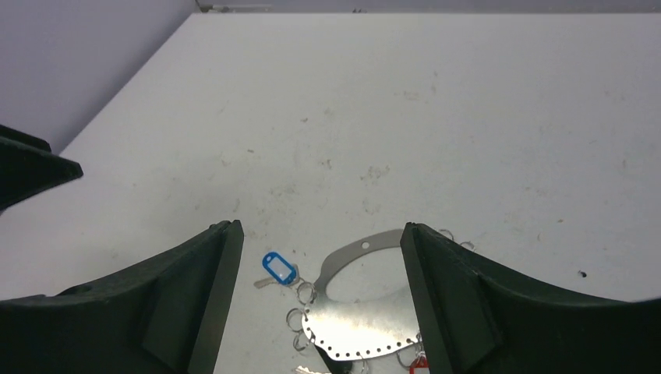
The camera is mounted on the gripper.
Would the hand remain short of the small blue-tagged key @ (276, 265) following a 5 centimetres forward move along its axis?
Yes.
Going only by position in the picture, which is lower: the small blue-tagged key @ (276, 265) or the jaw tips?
The small blue-tagged key @ (276, 265).
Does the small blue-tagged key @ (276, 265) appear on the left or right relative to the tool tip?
left
